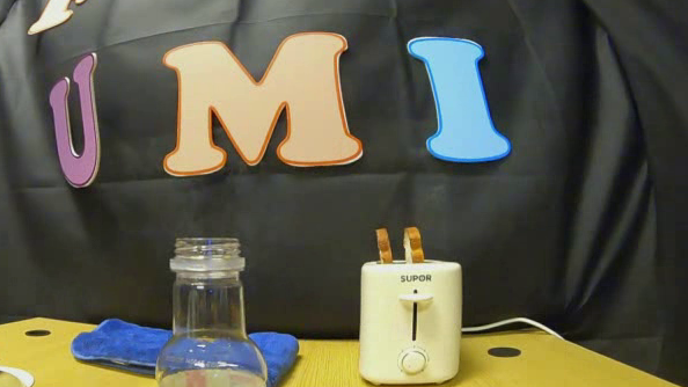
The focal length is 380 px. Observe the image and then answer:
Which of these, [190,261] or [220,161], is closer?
[190,261]

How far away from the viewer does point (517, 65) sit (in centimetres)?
66.1

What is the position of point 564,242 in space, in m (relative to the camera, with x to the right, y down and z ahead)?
(0.417, 0.081, 0.603)

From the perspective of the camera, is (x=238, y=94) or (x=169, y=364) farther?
(x=238, y=94)

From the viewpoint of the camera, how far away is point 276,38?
0.712 m

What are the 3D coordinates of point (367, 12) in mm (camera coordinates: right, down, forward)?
(70, -437, 707)

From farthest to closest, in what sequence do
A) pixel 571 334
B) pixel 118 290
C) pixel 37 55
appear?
pixel 37 55, pixel 118 290, pixel 571 334

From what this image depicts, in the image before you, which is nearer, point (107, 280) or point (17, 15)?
point (107, 280)

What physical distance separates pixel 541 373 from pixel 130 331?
630mm

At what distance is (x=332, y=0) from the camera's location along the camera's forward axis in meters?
0.720

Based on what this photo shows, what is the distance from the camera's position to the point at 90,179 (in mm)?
702

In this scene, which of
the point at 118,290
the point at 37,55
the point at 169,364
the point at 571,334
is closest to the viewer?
the point at 169,364

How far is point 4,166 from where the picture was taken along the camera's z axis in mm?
755

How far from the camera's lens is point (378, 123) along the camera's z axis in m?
0.667

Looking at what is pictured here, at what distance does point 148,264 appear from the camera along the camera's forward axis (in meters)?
0.674

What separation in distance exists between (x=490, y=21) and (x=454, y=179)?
16.49 inches

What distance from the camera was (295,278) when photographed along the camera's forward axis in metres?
0.643

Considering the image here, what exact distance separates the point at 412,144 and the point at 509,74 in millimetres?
273

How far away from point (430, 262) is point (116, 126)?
2.367 feet

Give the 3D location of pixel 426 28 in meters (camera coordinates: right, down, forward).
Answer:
(0.185, -0.388, 0.690)

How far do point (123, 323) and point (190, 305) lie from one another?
0.550 m

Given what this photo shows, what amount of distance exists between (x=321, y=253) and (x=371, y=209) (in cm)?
12.4

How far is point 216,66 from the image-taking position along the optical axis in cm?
70.5
